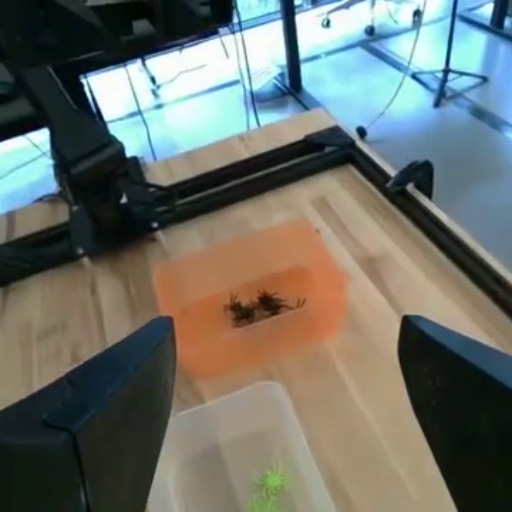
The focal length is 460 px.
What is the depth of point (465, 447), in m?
0.079
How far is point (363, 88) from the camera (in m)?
2.658
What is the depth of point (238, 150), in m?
0.774
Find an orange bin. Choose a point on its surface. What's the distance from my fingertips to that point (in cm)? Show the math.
Where the fingertips would meet: at (295, 335), depth ≈ 10.9 cm
Orange bin: at (275, 260), depth ≈ 56.1 cm
Forward = object depth - fingertip depth = 56.1 - 10.9 = 45.2 cm
Right of the fingertips ≈ 1.9 cm
Down from the fingertips ≈ -1.3 cm
Total distance = √(forward² + right² + down²) = √(45.2² + 1.9² + (-1.3)²) = 45.3 cm
